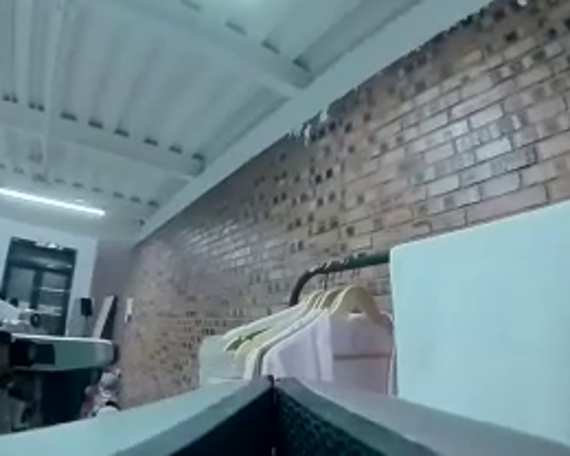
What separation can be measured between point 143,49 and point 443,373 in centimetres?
213.4

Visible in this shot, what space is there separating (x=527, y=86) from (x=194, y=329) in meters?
2.333

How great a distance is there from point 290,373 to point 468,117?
96.8 cm

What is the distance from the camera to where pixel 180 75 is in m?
1.995

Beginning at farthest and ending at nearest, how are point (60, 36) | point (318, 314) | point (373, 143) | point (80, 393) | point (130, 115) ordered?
point (130, 115), point (60, 36), point (373, 143), point (318, 314), point (80, 393)

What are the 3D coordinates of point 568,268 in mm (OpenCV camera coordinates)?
(414, 62, 402)

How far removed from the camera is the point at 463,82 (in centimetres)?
102.7

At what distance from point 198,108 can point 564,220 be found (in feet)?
7.745

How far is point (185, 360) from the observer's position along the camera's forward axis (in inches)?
91.31

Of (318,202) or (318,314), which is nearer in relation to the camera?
(318,314)

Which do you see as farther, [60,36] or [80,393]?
[60,36]

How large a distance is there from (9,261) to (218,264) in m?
4.050

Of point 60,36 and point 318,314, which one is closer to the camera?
point 318,314

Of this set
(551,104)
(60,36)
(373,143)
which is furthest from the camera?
(60,36)

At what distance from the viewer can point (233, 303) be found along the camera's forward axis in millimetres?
1935

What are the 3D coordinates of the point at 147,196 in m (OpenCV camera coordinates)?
(-1.687, -0.386, 3.893)

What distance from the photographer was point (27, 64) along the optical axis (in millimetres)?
1743

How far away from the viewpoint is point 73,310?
4.385 metres

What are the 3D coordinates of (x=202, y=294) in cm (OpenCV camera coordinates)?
(-58.0, 47.7, 229.2)

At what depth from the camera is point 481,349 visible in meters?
0.480

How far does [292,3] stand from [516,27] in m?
1.079

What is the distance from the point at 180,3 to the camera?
1475 millimetres

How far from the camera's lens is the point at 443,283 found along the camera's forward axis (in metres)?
0.559
